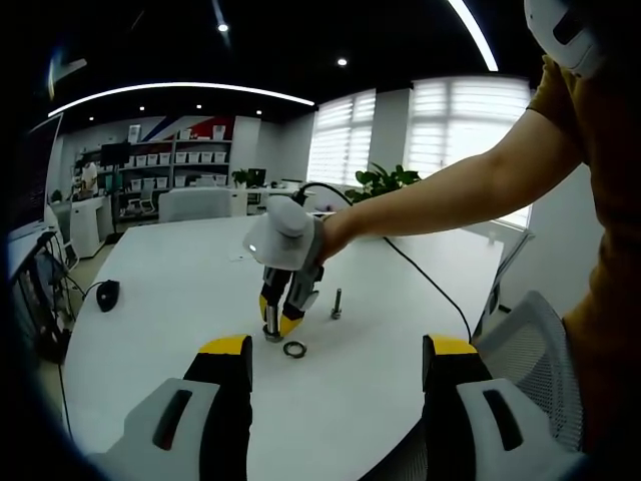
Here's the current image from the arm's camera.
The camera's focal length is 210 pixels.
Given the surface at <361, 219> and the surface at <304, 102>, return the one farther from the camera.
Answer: the surface at <304, 102>
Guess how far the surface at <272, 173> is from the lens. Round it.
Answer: 5.7 m
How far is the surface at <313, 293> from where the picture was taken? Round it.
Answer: 0.3 m
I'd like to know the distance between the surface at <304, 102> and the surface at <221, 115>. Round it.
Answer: 2.3 m
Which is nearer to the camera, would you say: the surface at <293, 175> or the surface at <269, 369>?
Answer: the surface at <269, 369>
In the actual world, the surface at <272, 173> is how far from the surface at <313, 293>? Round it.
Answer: 6.1 m
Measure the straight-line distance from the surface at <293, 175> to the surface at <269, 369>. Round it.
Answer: 5.4 m
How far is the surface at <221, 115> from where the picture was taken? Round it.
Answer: 4.3 m
